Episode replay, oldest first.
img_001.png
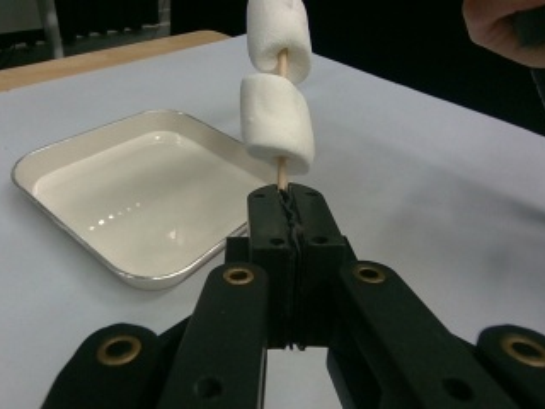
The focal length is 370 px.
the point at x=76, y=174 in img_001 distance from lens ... 25.7 centimeters
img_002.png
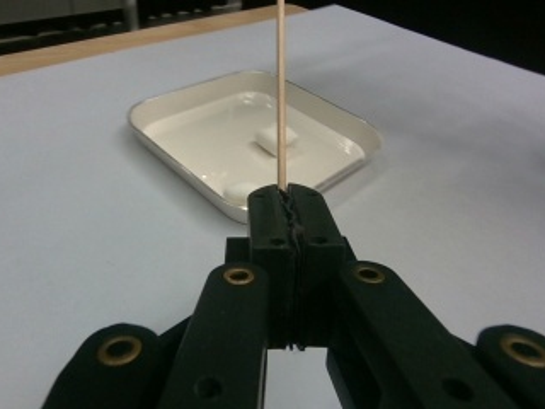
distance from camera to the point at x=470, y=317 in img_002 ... 19.9 centimeters
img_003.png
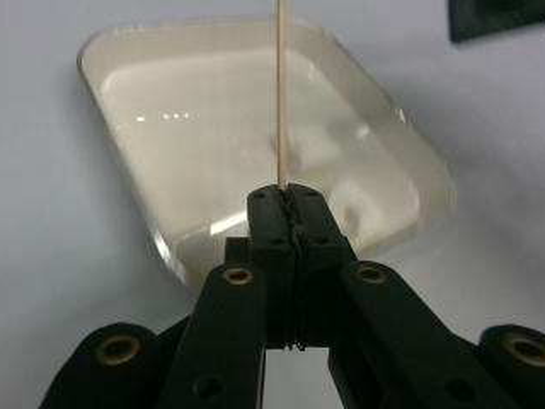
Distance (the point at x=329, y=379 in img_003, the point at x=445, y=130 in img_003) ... 18.2 centimeters
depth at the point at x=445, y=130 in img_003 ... 24.7 centimeters
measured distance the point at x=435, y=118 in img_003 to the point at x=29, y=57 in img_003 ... 24.0 centimeters
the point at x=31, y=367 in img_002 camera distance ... 14.5 centimeters
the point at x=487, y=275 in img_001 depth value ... 26.5 centimeters
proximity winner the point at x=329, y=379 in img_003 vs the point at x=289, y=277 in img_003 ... the point at x=289, y=277 in img_003
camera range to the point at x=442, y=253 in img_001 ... 27.4 centimeters
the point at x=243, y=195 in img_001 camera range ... 27.6 centimeters
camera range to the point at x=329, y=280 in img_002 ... 8.0 centimeters
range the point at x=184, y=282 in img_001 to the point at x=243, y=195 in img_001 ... 8.9 centimeters
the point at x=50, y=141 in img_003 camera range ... 14.9 centimeters
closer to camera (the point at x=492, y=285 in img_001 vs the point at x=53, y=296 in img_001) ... the point at x=53, y=296 in img_001
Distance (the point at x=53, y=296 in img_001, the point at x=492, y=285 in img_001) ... 27.3 centimeters
